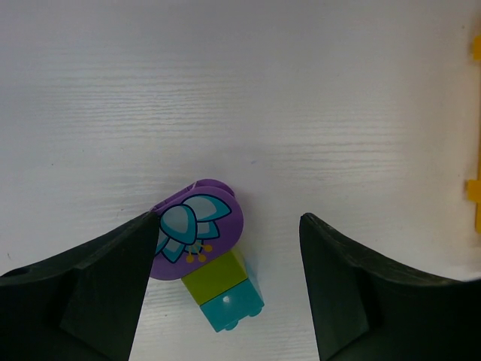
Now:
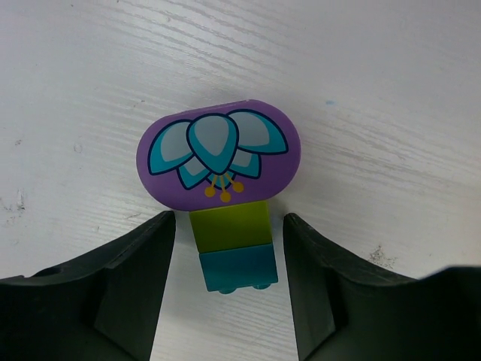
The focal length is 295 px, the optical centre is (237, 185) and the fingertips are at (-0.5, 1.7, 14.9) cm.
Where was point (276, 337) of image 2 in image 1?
[291, 352]
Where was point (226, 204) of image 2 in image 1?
[205, 263]
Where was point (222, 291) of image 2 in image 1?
[228, 328]
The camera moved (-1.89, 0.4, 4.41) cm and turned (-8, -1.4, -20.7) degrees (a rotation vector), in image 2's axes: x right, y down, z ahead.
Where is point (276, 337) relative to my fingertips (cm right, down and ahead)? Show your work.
Same point in image 1: (291, 352)
Lens distortion: small
With the camera's turn undone = (291, 352) rotated by (8, 1.4, 20.7) degrees = (243, 311)
Disparity in x = 243 - 276 = -33 px
Pixels from centre = 243 - 237 = 6 px
Depth = (focal length × move right - pixels from centre × move ahead) / disparity = (295 × (-1.89) - 6 × 4.41) / (-33) = (-557.55 - 26.46) / (-33) = -584.01 / (-33) = 17.7 cm
Right of the camera = (x - centre x) × depth / focal length = (276 - 237) × 17.7 / 295 = 2.3 cm
Down from the camera = (y - centre y) × depth / focal length = (337 - 185) × 17.7 / 295 = 9.1 cm
Offset = (right, down, depth) - fingertips = (2.3, 9.1, 17.7) - (-0.5, 1.7, 14.9) = (2.8, 7.4, 2.8) cm
Between the fingers? no
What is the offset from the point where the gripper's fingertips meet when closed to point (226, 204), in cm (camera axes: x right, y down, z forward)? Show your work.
Same point in image 1: (205, 263)
Lens distortion: small
With the camera's turn undone = (205, 263) rotated by (8, 1.4, 20.7) degrees = (195, 206)
Disparity in x = 195 - 226 = -31 px
Pixels from centre = 195 - 237 = -42 px
Depth = (focal length × move right - pixels from centre × move ahead) / disparity = (295 × (-1.89) - (-42) × 4.41) / (-31) = (-557.55 - (-185.22)) / (-31) = -372.33 / (-31) = 12.0 cm
Right of the camera = (x - centre x) × depth / focal length = (226 - 237) × 12.0 / 295 = -0.4 cm
Down from the camera = (y - centre y) × depth / focal length = (204 - 185) × 12.0 / 295 = 0.8 cm
Offset = (right, down, depth) - fingertips = (-0.4, 0.8, 12.0) - (-0.5, 1.7, 14.9) = (0.1, -0.9, -2.9) cm
Between the fingers? no
